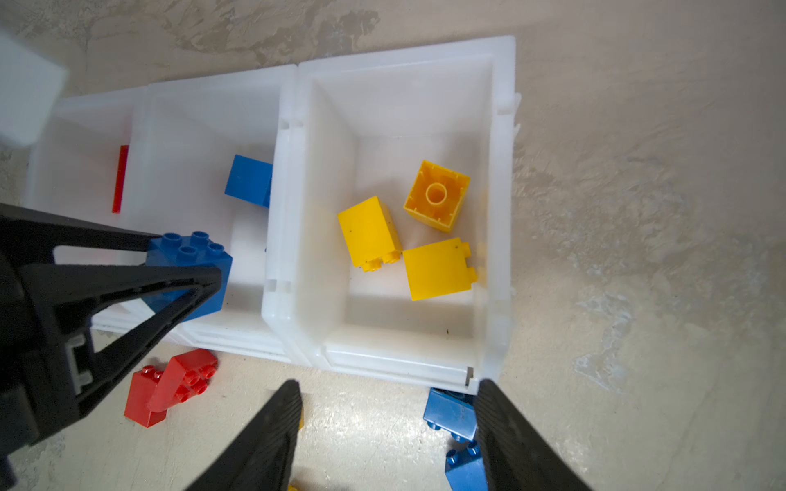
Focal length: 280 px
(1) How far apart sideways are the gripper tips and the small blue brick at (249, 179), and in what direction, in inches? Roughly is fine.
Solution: Left 4 in
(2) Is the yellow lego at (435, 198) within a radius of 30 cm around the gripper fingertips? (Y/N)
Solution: Y
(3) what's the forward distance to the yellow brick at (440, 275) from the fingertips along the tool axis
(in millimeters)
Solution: 89 mm
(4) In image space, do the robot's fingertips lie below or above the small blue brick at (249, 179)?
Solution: Below
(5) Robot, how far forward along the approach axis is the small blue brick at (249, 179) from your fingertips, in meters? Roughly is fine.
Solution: 0.16 m
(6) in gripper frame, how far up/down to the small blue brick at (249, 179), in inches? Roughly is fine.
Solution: Up 1 in
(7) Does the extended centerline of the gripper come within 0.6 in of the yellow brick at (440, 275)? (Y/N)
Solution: N
